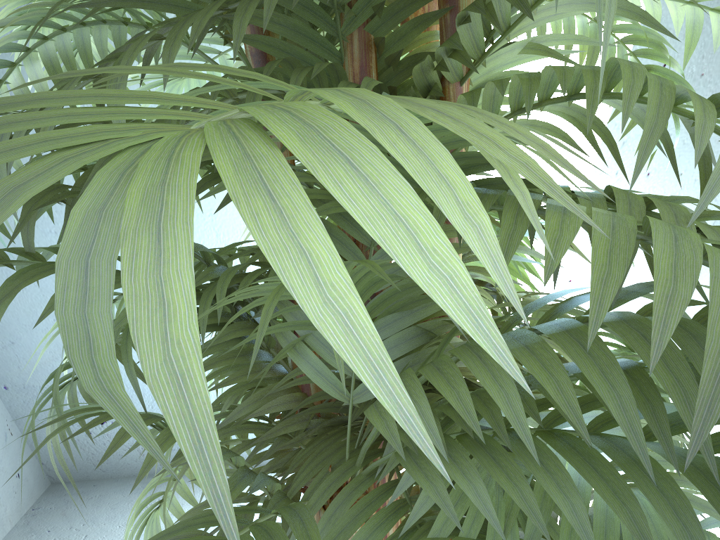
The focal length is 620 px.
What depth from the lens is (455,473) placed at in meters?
0.33

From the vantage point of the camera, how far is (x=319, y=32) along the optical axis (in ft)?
1.79

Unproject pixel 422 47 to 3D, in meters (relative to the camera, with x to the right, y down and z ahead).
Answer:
(0.06, -0.20, 0.57)

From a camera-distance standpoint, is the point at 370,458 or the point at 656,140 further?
the point at 370,458

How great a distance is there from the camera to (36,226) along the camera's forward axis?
1.59 m

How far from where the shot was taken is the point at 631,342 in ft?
0.86

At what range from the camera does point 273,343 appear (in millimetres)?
542

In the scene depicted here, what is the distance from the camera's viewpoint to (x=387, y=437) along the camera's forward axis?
1.05 ft

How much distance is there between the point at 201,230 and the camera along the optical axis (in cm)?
166

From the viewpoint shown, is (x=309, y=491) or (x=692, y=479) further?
(x=309, y=491)

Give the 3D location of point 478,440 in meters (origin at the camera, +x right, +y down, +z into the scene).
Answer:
(0.07, 0.09, 0.34)

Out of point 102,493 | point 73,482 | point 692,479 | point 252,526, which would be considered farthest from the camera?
point 102,493

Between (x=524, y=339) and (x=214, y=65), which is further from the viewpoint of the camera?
(x=524, y=339)

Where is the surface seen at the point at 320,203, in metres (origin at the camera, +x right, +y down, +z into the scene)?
(-0.03, -0.05, 0.48)

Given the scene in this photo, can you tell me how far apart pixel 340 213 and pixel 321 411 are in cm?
18

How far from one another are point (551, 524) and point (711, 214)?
0.66 ft

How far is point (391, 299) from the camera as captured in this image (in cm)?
42

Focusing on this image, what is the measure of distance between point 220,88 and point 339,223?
9.0 inches

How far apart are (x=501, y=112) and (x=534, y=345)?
0.30 meters

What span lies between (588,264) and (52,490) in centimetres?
207

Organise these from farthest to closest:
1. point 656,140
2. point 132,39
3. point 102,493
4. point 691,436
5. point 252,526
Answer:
point 102,493 → point 132,39 → point 252,526 → point 656,140 → point 691,436

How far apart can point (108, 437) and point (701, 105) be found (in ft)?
7.54

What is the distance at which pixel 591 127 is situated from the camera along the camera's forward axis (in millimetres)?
470
